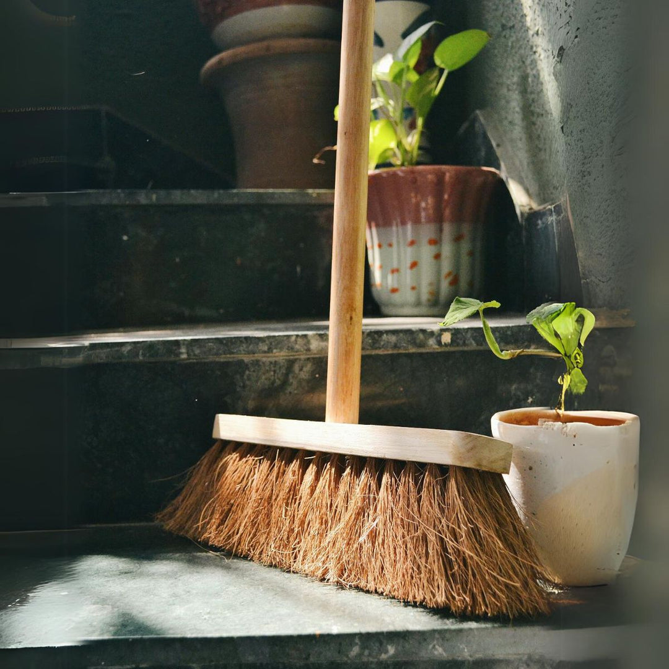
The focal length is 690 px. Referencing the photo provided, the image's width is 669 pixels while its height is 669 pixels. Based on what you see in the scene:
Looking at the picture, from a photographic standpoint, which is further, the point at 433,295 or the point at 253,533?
the point at 433,295

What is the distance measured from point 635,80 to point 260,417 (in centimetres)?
55

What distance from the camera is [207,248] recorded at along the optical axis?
1081 millimetres

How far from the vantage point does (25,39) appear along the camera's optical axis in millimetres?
1314

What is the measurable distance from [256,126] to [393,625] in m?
1.02

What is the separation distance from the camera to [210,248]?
1.08 m

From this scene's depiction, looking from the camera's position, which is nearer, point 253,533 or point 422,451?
point 422,451

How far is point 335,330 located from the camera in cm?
80

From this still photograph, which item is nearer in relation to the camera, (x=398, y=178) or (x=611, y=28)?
(x=611, y=28)

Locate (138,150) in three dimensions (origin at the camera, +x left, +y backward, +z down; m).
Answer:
(0.40, -1.41, -0.38)

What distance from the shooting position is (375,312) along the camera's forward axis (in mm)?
1199

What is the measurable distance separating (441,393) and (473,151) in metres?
0.58

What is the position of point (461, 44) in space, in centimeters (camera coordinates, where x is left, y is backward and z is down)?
(-19, -100, -42)

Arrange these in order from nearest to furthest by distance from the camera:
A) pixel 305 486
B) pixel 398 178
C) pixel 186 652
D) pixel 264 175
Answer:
pixel 186 652
pixel 305 486
pixel 398 178
pixel 264 175

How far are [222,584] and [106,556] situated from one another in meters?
0.17

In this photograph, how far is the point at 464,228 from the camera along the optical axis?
3.47 ft

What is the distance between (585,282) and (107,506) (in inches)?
25.7

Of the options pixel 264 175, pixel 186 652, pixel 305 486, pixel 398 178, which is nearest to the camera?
pixel 186 652

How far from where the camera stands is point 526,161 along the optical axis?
40.3 inches

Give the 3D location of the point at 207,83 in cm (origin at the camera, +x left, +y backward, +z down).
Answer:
(26, -142, -52)

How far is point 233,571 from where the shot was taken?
2.37 feet

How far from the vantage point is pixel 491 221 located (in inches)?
43.8

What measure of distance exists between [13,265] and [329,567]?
652 millimetres
